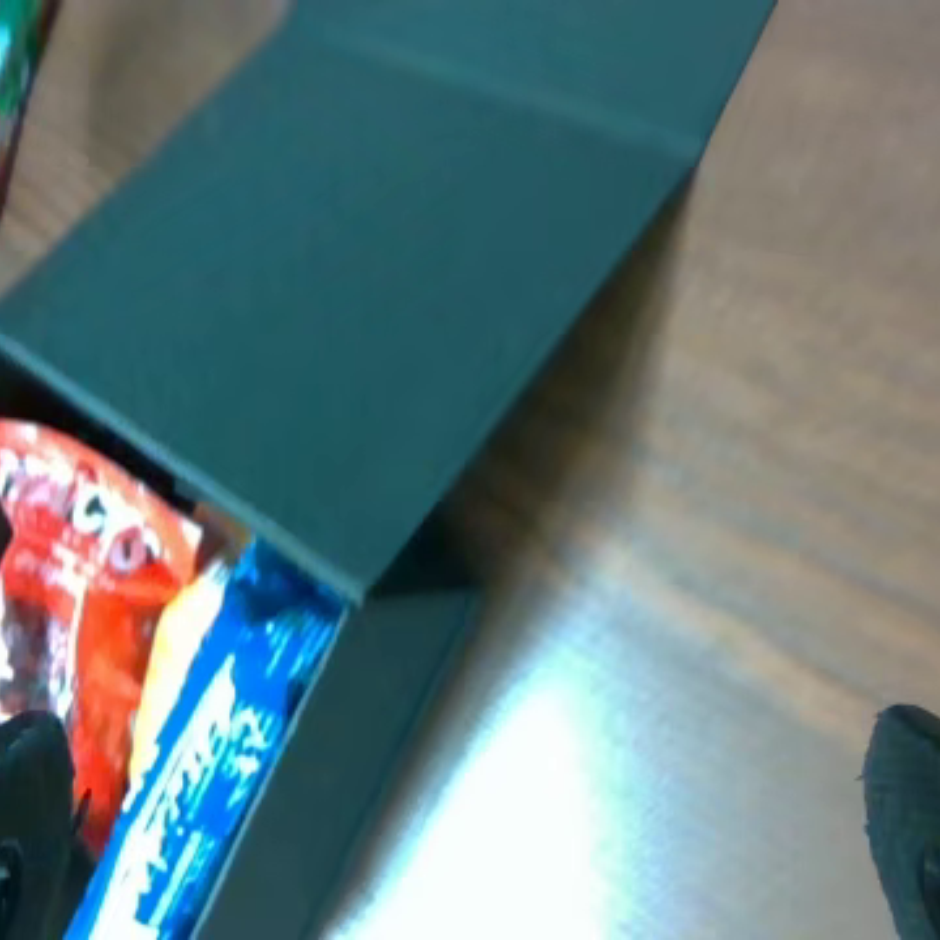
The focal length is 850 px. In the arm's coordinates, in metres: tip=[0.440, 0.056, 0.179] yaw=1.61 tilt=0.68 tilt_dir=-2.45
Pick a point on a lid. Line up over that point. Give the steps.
Lid: at (298, 312)
Going straight down, the gripper lands at: (728, 628)
Error right in the image ≈ -0.130 m
Error up in the image ≈ 0.103 m
Image right, in the arm's axes = (cos(yaw), sin(yaw)) = (cos(1.61), sin(1.61)) = (-0.039, 0.999)
Image up, in the arm's axes = (-sin(yaw), cos(yaw)) = (-0.999, -0.039)
Move = error right × image right + error up × image up = -0.130 × (-0.039, 0.999) + 0.103 × (-0.999, -0.039) = (-0.098, -0.134) m
New position = tip + move = (0.440, 0.056) + (-0.098, -0.134) = (0.342, -0.078) m
Length of the move = √((-0.098)² + (-0.134)²) = 0.166 m
Lined up before moving (within 0.02 m)? 0.166 ≥ 0.02, so no
